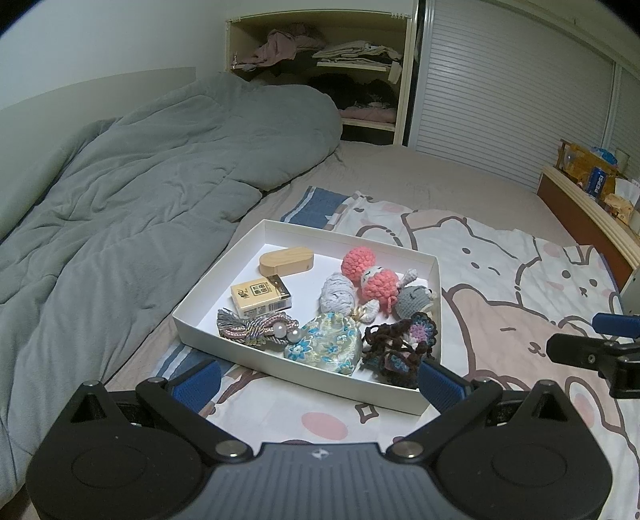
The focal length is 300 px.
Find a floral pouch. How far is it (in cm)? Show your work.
Pixel: (330, 345)
Edges: (302, 332), (361, 350)
Span in the image = sqrt((361 - 302)**2 + (350 - 332)**2) = 62 px
Physical span ~ 7.3 cm
Depth = focal length * physical span / span in the image = 300 * 7.3 / 62 = 35.3 cm
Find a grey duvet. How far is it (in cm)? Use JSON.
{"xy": [150, 192], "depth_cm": 48.1}
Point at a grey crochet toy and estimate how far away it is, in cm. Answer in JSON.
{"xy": [414, 299], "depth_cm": 38.6}
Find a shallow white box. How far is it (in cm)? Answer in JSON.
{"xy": [196, 313], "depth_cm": 38.0}
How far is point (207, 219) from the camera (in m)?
0.514
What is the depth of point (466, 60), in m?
0.815
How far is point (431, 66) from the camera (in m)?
0.889
